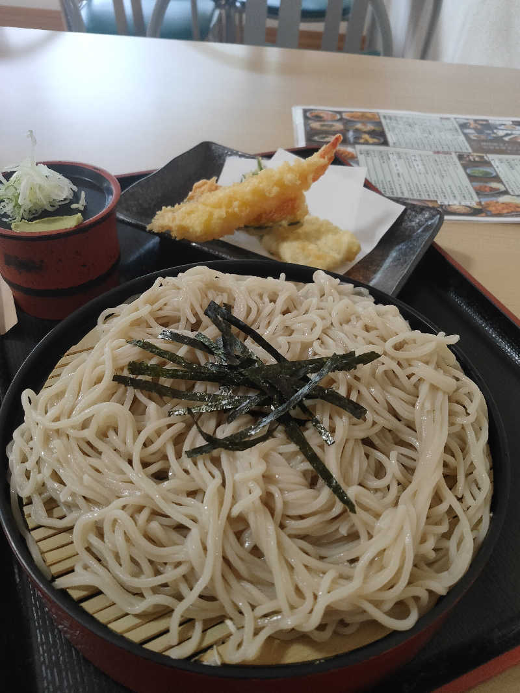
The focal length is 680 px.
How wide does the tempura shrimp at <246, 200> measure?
1.2 in.
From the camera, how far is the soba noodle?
11.9 in.
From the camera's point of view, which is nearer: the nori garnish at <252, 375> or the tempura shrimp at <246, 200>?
The nori garnish.
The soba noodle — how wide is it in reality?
8.5 in.
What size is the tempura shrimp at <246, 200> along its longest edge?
5.4 in.
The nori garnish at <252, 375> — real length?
4.5 in.
